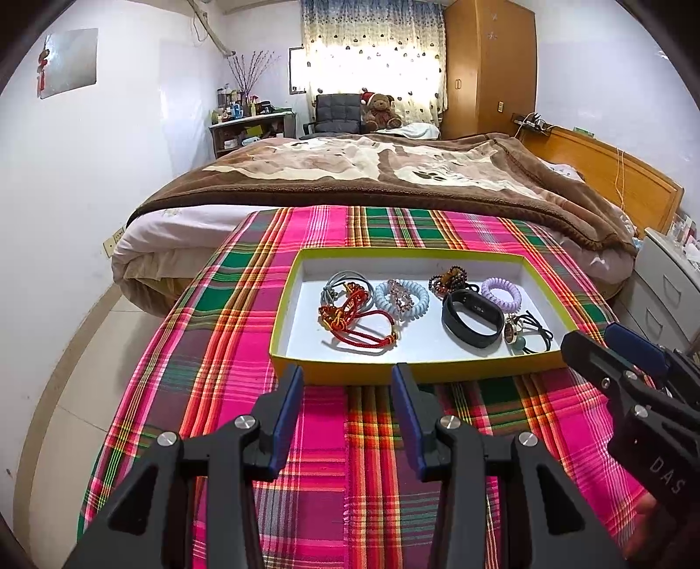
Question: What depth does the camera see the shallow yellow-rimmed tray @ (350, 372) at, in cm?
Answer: 18.2 cm.

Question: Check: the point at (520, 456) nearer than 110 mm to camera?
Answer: Yes.

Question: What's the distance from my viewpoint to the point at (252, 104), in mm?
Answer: 1956 mm.

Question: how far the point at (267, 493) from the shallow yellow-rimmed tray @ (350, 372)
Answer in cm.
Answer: 10.1 cm.

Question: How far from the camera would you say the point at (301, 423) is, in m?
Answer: 0.174 m.

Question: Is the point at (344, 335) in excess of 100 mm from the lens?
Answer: Yes.

